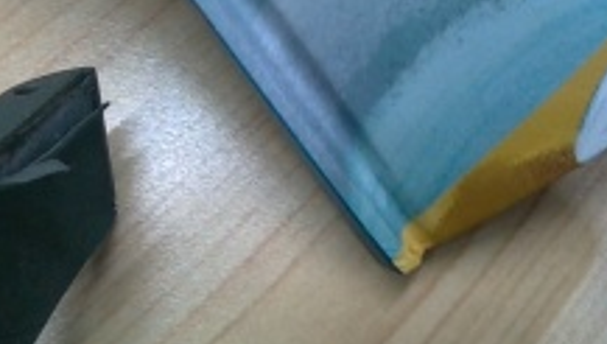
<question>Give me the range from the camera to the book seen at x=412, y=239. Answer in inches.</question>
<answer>3.8 inches</answer>
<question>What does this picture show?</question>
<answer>It shows the corner of a blue and yellow book on a pale wooden surface, with a dark gripper finger at the left edge.</answer>
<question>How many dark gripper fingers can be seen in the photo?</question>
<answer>One</answer>
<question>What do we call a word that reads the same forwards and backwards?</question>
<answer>It is called a palindrome.</answer>
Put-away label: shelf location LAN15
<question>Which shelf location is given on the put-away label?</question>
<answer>LAN15</answer>
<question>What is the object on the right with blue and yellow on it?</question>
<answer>A book</answer>
